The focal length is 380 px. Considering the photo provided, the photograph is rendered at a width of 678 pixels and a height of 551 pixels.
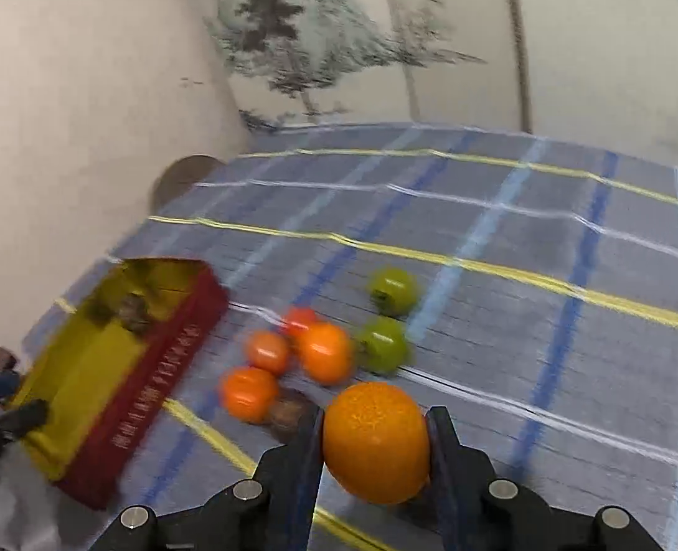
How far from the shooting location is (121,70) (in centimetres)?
133.2

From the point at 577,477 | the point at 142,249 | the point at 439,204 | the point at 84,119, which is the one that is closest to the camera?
the point at 577,477

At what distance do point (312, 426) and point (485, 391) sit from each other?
0.493 ft

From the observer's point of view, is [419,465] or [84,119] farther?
[84,119]

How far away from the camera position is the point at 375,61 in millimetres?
1143

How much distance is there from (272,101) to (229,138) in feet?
1.225

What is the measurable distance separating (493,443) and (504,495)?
140 mm

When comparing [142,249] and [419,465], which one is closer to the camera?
[419,465]

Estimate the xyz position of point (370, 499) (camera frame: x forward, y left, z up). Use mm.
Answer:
(99, -8, -66)

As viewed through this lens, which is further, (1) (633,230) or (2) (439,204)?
(2) (439,204)

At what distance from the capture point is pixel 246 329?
318 mm

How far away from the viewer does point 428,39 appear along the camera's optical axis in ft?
3.019

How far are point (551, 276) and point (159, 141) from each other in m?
1.790

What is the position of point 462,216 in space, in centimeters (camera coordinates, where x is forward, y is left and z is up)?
(36.2, -12.0, 6.0)

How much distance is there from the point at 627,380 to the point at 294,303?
0.263 m

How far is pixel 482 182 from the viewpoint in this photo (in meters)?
0.407

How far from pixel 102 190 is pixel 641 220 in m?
1.819

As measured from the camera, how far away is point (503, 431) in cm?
18.9

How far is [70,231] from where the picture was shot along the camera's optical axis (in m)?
1.383

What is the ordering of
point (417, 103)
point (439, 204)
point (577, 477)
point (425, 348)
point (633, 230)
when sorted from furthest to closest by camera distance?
1. point (417, 103)
2. point (439, 204)
3. point (633, 230)
4. point (425, 348)
5. point (577, 477)

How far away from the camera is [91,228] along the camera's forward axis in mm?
1460

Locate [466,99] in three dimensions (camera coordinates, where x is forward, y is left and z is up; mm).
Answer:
(916, -329, 485)

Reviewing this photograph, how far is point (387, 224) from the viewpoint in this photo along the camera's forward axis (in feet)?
1.262
